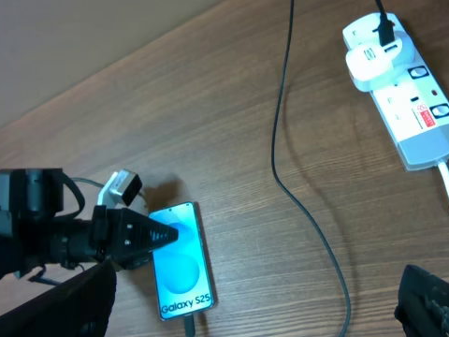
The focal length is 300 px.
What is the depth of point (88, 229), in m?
0.370
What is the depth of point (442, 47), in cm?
35.8
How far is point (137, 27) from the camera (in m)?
0.557
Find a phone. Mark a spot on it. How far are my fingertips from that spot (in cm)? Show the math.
Where the fingertips would meet: pixel (256, 279), depth ≈ 9.5 cm
Phone: pixel (183, 285), depth ≈ 39.2 cm
Ahead = object depth - fingertip depth = 39.2 - 9.5 = 29.7 cm
Right of the fingertips ≈ -9.5 cm
Down from the fingertips ≈ 11.8 cm
Straight-line distance = √(ahead² + right² + down²) = √(29.7² + (-9.5)² + 11.8²) = 33.3 cm
